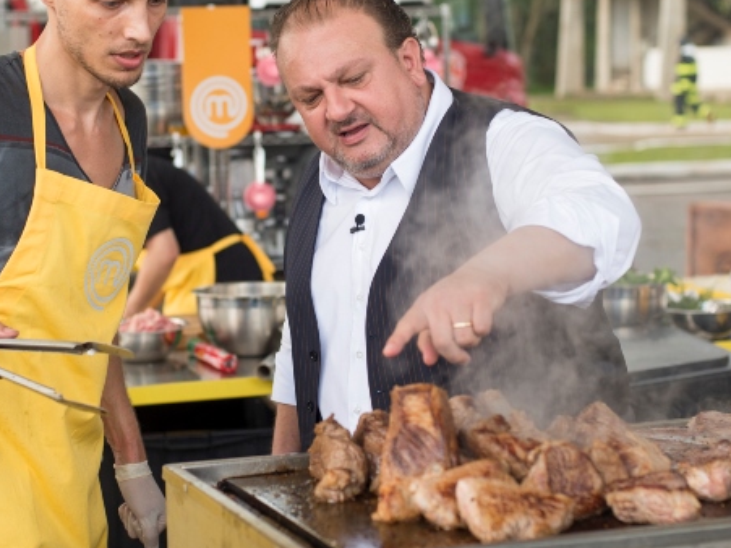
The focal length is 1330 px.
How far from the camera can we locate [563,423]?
8.21 ft

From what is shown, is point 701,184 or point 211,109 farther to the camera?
point 701,184

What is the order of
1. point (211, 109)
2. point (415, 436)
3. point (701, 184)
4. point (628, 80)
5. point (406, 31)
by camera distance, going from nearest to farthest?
1. point (415, 436)
2. point (406, 31)
3. point (211, 109)
4. point (701, 184)
5. point (628, 80)

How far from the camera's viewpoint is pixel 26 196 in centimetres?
255

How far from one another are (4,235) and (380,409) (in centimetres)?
82

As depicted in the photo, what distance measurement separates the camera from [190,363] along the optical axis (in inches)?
184

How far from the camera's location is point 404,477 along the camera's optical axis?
2.13 meters

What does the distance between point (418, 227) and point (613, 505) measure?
75 centimetres

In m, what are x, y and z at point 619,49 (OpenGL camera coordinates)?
(7.44, 6.57, -38.91)

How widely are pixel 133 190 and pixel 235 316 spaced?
1808 millimetres

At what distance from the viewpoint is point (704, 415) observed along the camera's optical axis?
274cm

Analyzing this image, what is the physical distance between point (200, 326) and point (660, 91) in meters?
31.9

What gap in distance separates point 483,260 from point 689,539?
543mm

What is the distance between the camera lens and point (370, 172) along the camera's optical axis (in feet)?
8.84

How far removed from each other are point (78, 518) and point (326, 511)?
719 millimetres

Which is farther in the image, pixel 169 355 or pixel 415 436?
pixel 169 355

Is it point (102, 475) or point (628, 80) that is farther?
point (628, 80)

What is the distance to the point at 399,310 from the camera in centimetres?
262

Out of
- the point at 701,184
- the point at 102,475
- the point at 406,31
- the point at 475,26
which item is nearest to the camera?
the point at 406,31

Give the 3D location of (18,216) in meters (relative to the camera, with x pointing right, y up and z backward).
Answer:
(-0.67, 0.11, -2.55)

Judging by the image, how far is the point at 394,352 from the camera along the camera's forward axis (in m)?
2.02

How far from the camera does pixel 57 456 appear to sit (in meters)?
2.63

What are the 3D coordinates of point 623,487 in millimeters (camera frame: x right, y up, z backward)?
(408, -337, -2136)
